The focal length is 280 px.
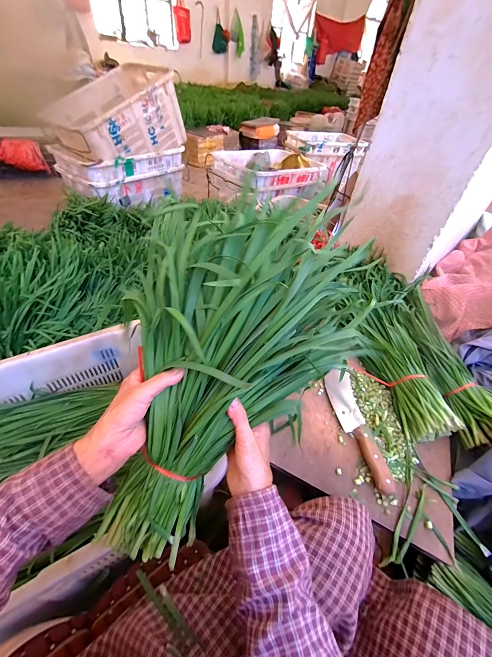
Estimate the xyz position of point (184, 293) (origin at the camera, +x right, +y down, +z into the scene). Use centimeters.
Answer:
(-7.3, -4.1, 32.7)

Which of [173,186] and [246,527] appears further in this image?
[173,186]

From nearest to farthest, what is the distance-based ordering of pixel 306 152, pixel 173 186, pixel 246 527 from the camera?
pixel 246 527, pixel 173 186, pixel 306 152

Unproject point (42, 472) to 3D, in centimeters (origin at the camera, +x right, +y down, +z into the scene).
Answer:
(-20.2, 14.3, 27.4)

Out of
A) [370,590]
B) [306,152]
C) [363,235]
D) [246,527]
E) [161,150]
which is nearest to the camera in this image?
[246,527]

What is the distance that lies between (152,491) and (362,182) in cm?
85.8

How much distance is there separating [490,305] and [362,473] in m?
0.56

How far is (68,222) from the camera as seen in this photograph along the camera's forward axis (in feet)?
3.33

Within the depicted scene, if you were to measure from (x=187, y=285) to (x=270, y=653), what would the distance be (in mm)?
372

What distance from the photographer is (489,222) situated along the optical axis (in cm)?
105.3

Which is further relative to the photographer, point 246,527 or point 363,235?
point 363,235

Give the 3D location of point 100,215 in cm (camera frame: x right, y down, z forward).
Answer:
(-57.6, -45.0, 109.6)

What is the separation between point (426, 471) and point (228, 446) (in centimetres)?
40.1

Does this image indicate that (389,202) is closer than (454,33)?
No

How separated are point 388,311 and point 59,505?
75.2 cm

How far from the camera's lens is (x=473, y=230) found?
1.09 metres

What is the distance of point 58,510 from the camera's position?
0.27 meters

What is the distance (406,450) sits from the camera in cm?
52.2

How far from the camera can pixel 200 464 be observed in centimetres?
34.7

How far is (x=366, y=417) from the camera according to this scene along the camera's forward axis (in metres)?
0.57

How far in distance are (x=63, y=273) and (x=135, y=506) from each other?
26.23 inches

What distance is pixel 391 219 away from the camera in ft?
2.45

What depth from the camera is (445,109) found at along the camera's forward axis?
0.59 metres
